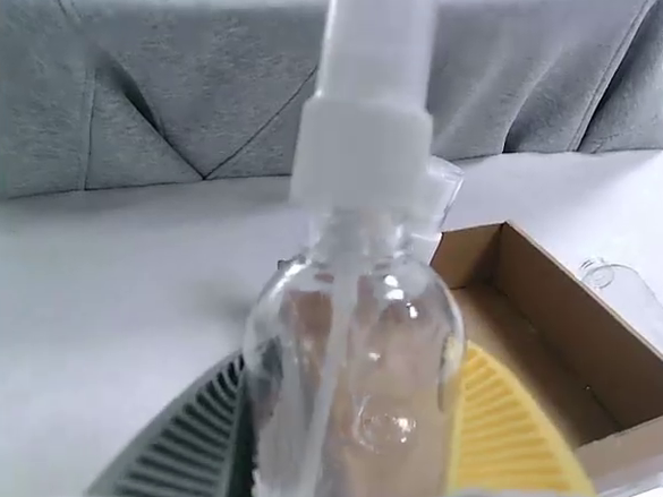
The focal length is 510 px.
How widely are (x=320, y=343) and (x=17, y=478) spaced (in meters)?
0.227

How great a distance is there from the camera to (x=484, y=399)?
13.3cm

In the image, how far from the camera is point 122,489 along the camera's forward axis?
0.361 feet

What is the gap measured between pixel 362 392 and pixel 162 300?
0.853ft

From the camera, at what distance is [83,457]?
264 mm

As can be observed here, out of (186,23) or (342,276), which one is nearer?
(342,276)

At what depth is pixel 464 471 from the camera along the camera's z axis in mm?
116

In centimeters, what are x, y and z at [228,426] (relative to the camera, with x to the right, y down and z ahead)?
(-2.6, 4.4, 12.8)

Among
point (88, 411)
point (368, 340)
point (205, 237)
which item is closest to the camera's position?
point (368, 340)

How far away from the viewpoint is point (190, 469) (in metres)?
0.116

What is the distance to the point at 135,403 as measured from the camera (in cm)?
28.5

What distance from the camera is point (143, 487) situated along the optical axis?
0.363ft

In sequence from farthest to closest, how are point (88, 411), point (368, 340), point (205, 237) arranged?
point (205, 237) > point (88, 411) > point (368, 340)

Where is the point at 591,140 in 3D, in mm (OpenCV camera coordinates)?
(240, -99, 469)

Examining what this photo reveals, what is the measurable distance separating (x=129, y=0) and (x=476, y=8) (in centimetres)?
24.1

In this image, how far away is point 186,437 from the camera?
12.5cm

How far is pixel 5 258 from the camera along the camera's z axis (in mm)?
403

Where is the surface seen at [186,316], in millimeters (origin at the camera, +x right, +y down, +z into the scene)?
(-94, 44, 333)

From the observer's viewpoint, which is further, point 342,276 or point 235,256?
point 235,256

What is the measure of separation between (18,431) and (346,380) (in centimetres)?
24.5

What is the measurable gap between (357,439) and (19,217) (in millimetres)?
435

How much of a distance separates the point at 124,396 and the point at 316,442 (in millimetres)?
205

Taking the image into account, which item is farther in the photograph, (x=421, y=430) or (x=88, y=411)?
(x=88, y=411)
